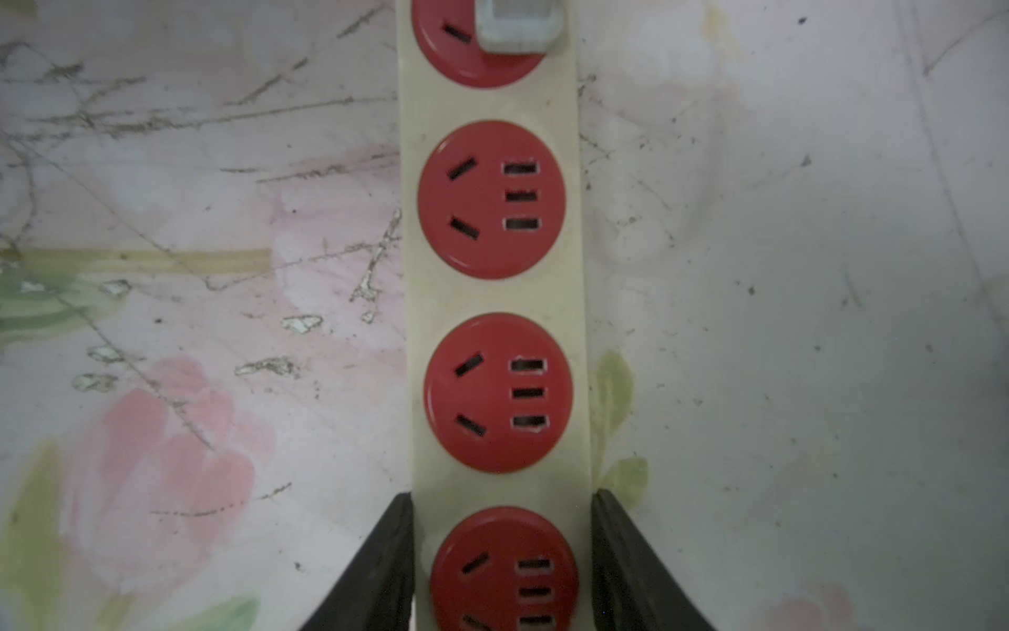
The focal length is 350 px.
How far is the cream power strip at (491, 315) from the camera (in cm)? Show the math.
True size ≈ 4.5 cm
Edges: (406, 317), (584, 313)
Size in the image = √((584 - 406)² + (317 - 313)²) = 178 px
Distance from the camera = focal length × true size / size in the image = 350 × 4.5 / 178 = 8.8 cm
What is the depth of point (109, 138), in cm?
11.8
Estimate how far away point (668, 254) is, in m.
0.119
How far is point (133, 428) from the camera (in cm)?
11.7
